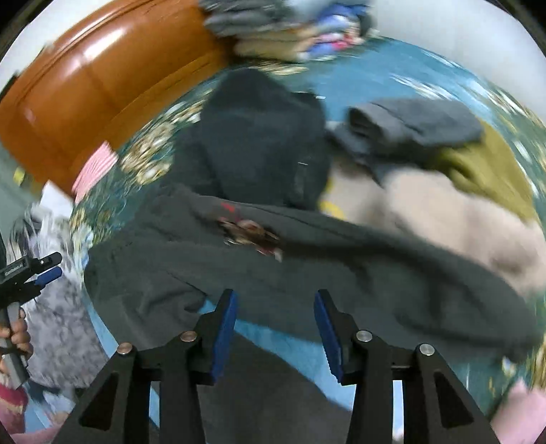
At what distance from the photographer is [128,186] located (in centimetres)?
51.4

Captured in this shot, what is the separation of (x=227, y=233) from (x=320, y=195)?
0.152m

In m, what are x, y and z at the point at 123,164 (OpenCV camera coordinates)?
(-0.492, -0.199, 0.584)

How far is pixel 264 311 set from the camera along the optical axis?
26.6 cm

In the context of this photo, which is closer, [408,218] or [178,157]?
[408,218]

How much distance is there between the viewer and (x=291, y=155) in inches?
13.97

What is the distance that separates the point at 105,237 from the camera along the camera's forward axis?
1.412 ft

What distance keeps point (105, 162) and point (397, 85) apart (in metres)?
1.028

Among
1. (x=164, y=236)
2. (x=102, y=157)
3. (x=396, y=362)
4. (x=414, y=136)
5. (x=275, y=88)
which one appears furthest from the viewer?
(x=102, y=157)

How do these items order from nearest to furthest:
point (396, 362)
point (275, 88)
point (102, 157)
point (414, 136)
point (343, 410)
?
point (396, 362)
point (343, 410)
point (414, 136)
point (275, 88)
point (102, 157)

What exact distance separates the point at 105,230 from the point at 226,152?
383 millimetres

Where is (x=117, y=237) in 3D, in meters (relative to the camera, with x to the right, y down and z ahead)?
(-0.346, 0.029, 0.398)

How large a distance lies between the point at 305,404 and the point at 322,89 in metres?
0.715

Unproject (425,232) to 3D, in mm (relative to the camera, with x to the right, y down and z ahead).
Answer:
(162, 9, 192)

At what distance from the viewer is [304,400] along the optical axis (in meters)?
0.194

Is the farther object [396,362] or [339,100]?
[339,100]

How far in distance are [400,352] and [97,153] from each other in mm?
961

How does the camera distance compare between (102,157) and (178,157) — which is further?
(102,157)

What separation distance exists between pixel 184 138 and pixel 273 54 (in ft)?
2.016

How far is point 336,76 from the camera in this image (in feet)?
1.927

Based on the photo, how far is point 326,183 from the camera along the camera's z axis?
346 mm

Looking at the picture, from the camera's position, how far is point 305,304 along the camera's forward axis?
10.13 inches

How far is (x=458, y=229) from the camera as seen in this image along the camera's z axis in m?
0.173
